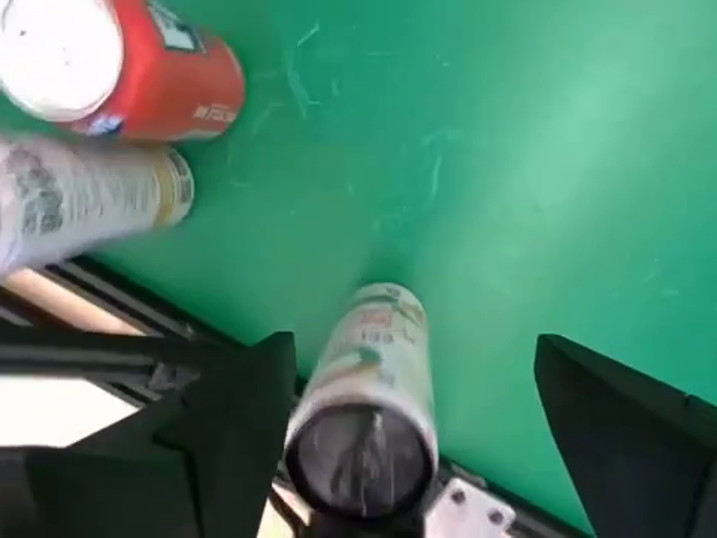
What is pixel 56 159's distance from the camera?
0.20 meters

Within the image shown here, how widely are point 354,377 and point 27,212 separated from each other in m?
0.13

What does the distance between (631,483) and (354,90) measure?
0.25m

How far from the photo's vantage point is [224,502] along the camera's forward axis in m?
0.07

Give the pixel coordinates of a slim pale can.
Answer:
(365, 404)

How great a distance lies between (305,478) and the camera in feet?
0.56

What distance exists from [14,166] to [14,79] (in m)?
0.03

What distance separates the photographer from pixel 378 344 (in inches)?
8.12

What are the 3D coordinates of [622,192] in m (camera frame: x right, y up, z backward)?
(0.153, 0.045, -0.274)

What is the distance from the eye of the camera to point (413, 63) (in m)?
0.27

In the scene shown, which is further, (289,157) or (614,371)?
(289,157)

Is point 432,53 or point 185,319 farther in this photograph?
point 185,319

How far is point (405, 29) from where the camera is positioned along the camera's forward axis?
0.27m

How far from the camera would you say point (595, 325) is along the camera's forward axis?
0.29 metres

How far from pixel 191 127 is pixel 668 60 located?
25.6 centimetres

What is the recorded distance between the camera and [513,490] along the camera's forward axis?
1.058ft

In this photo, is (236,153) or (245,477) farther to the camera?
(236,153)

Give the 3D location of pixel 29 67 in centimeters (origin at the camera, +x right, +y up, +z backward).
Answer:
(-12.0, 7.3, -17.8)
